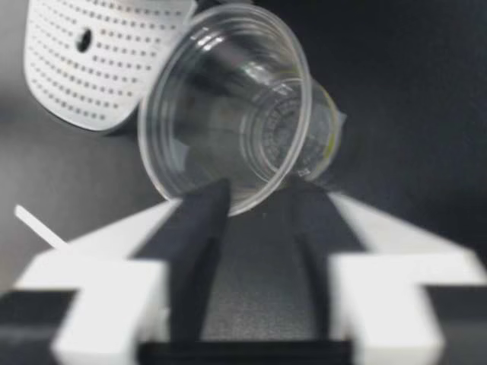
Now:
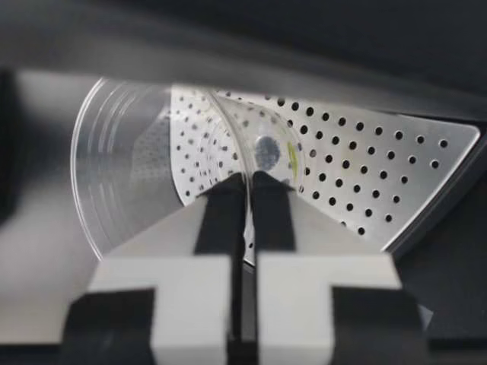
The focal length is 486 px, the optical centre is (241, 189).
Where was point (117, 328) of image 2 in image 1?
on the gripper
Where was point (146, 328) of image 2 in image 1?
on the gripper
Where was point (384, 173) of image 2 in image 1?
[148, 39]
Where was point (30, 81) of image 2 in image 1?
out of view
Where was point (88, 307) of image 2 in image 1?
on the gripper
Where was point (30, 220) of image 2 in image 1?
out of view
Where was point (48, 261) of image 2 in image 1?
out of view
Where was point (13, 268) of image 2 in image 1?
out of view
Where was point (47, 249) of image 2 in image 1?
out of view
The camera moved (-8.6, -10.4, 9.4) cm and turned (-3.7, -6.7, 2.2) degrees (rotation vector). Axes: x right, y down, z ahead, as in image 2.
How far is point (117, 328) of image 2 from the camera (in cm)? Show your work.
In image 1: it moves with the camera, so can't triangulate
Estimated depth ≈ 5.8 cm
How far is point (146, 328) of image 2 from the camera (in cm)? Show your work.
In image 1: it moves with the camera, so can't triangulate
Estimated depth ≈ 5.8 cm
